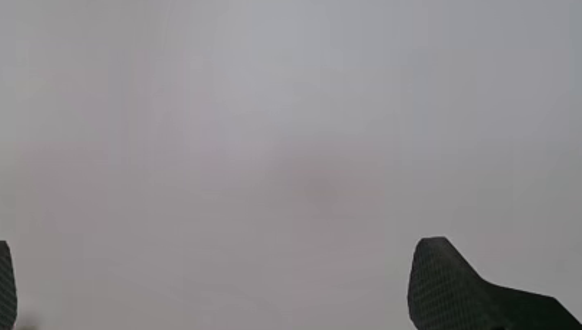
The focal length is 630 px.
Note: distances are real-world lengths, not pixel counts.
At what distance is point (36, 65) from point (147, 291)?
34.8 cm

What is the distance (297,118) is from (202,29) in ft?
0.592

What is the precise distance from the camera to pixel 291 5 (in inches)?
35.41

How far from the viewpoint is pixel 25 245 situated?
774 millimetres

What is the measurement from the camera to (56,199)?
794mm

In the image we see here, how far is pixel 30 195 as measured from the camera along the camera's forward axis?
0.790m

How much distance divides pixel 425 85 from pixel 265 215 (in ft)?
0.911

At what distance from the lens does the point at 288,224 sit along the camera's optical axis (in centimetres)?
83.2

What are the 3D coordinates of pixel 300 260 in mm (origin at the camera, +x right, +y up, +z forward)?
(10, -124, 823)

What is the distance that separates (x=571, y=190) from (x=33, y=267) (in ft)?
2.321

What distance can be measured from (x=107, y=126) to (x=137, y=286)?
0.721ft

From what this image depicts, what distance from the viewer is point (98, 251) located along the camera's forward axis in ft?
2.585

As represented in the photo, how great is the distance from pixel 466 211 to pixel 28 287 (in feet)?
1.901

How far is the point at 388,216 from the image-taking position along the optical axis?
2.796 feet

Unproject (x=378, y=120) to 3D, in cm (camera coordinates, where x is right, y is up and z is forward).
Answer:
(11.0, 5.7, 87.9)

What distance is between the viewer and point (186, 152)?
83.4cm

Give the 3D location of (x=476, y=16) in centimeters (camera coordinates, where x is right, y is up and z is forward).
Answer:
(24.2, 19.8, 93.0)

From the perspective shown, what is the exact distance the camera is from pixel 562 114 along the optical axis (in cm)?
91.5
